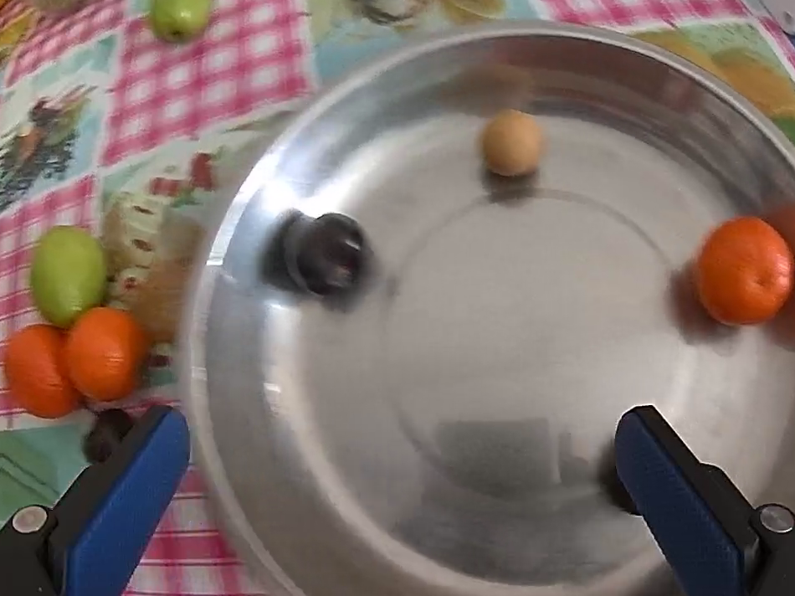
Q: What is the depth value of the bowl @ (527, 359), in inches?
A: 6.7 in, roughly.
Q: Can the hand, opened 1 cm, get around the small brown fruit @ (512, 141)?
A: No.
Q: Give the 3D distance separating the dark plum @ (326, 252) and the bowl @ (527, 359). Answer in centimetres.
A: Somewhere around 7.8 cm.
